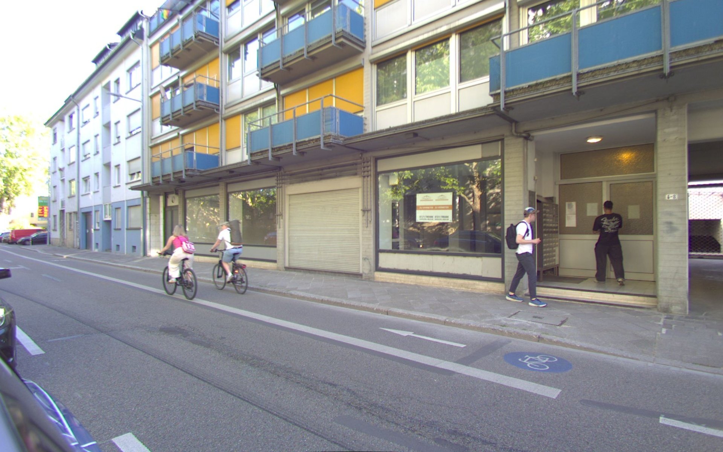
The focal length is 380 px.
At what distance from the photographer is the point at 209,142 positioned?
54.9 feet

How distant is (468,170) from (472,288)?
3053 millimetres

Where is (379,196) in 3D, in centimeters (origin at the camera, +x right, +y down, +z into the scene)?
(67, -76, 1047)

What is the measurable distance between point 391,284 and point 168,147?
15.5m

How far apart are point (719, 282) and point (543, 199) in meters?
4.59

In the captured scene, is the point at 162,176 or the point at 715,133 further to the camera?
the point at 162,176

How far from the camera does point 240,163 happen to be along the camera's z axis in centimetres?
1321

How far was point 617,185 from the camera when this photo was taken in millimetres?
8798

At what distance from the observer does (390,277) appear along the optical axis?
33.1 feet

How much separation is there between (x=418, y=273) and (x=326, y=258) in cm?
340

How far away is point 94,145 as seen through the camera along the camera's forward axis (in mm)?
28673

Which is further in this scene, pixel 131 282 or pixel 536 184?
pixel 131 282

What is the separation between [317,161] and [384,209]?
280 centimetres

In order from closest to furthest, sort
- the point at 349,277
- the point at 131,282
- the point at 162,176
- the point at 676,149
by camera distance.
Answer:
the point at 676,149 < the point at 349,277 < the point at 131,282 < the point at 162,176

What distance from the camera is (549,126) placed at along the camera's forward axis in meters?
7.40

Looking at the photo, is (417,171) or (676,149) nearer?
(676,149)

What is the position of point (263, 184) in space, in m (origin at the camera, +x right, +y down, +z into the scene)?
(-3.46, -1.48, 14.04)

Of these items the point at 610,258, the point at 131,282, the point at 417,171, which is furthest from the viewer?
the point at 131,282

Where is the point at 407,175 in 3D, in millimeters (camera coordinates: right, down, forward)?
(1481, -1361, 10735)

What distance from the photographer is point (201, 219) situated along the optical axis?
19.1m

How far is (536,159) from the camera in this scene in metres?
8.23

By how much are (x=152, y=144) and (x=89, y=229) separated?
48.2ft

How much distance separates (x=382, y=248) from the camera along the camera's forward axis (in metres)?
10.6
